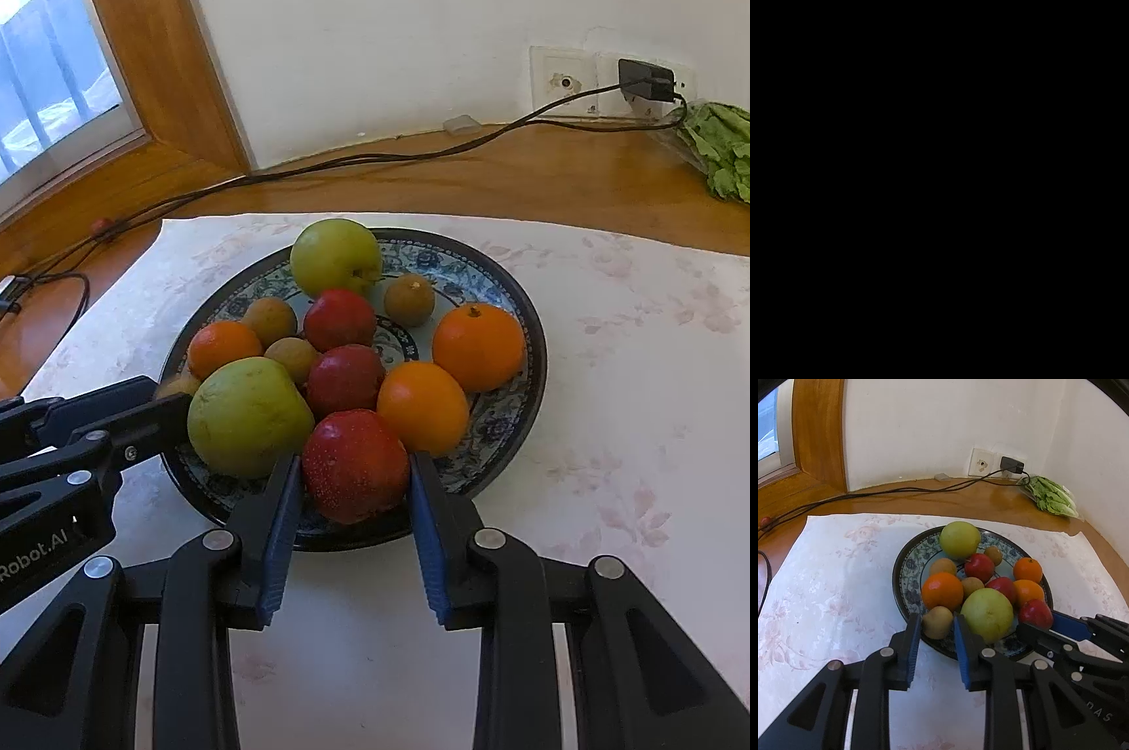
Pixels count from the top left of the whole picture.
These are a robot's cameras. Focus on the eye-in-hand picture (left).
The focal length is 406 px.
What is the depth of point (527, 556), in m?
0.071
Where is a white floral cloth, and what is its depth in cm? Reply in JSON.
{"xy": [685, 418], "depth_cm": 13.1}
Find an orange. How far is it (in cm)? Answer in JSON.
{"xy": [423, 407], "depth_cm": 13.0}
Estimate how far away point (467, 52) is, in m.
0.328
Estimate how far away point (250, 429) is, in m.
0.125
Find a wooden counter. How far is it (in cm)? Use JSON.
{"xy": [520, 182], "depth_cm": 28.9}
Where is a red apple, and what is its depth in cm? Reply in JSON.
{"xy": [354, 464], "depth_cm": 10.7}
